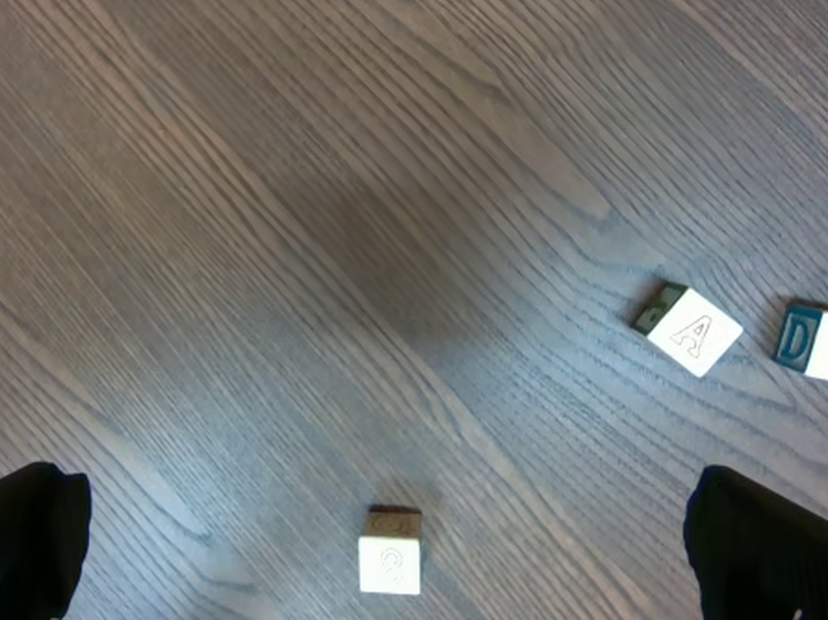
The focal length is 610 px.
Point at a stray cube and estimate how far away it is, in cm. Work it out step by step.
Pixel: (685, 325)
Endpoints: (669, 353), (708, 301)
Apparent size = √((708 - 669)² + (353 - 301)²) = 65 px
True size ≈ 2.9 cm
Depth = focal length × true size / apparent size = 610 × 2.9 / 65 = 27.2 cm
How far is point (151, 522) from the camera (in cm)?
35.6
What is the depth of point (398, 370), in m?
0.325
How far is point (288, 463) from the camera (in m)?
0.339
